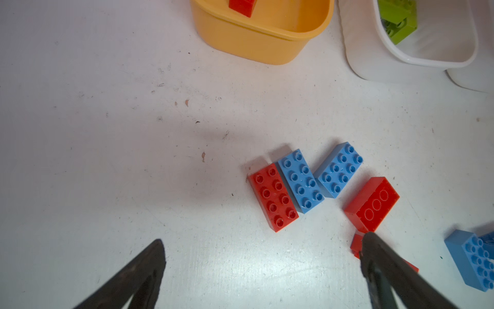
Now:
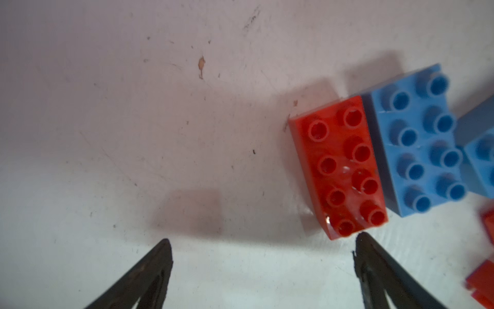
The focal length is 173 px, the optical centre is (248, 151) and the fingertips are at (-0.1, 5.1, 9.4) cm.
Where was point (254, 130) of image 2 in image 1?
[231, 183]
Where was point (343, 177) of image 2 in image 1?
[274, 197]
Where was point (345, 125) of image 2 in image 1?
[270, 175]
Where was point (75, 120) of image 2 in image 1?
[129, 190]
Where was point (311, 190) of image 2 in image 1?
[262, 208]
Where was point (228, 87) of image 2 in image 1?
[217, 164]
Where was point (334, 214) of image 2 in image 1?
[273, 216]
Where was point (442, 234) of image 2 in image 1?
[331, 224]
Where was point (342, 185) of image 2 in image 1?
[274, 201]
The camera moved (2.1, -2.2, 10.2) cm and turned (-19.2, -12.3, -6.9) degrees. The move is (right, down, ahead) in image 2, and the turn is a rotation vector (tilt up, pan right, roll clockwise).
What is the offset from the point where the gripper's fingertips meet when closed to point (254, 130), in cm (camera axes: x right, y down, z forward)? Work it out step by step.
Same point in image 1: (231, 183)
Lens distortion: small, but non-square pixels can throw off triangulation
Depth: about 10.2 cm
Right of the camera = (x - centre x) * depth / focal length = (254 - 248) * 10.2 / 173 = 0.4 cm
Down from the camera = (y - centre y) * depth / focal length = (130 - 151) * 10.2 / 173 = -1.2 cm
From the fingertips = (right, down, depth) - fingertips = (0.4, -1.2, 10.2) - (-0.1, 5.1, 9.4) = (0.5, -6.3, 0.8) cm
If I closed now, would that point be between the fingertips? no
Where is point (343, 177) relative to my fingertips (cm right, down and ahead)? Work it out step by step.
Same point in image 1: (274, 197)
Lens distortion: small
With the camera's turn undone = (274, 197) rotated by (19.2, 12.3, 6.9) degrees = (310, 144)
Disparity in x = 310 - 343 = -33 px
Pixels from centre = 310 - 248 = 62 px
Depth = (focal length * move right - pixels from centre * move ahead) / disparity = (173 * 2.1 - 62 * 10.2) / (-33) = (363.3 - 632.4) / (-33) = -269.1 / (-33) = 8.2 cm
Right of the camera = (x - centre x) * depth / focal length = (343 - 248) * 8.2 / 173 = 4.5 cm
Down from the camera = (y - centre y) * depth / focal length = (177 - 151) * 8.2 / 173 = 1.2 cm
From the fingertips = (right, down, depth) - fingertips = (4.5, 1.2, 8.2) - (-0.1, 5.1, 9.4) = (4.6, -3.9, -1.2) cm
If I closed now, would that point be between the fingertips? no
